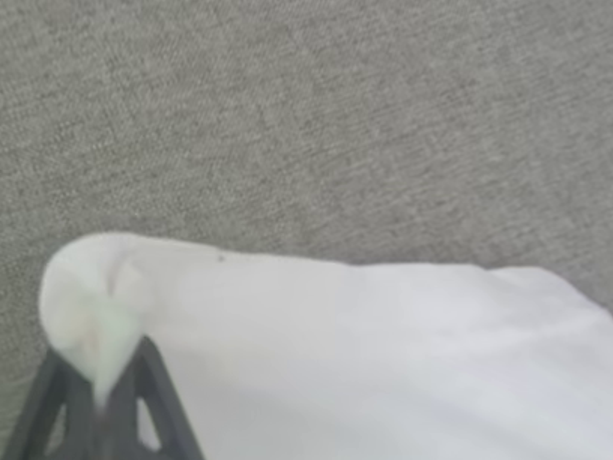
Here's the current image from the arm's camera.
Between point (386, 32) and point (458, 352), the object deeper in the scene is point (386, 32).
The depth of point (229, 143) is 17.2cm.
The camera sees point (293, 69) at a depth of 18.2cm.
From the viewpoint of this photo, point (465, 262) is 18.4cm away.
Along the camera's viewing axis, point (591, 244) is 19.6cm out.
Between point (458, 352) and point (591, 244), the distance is 5.6cm.
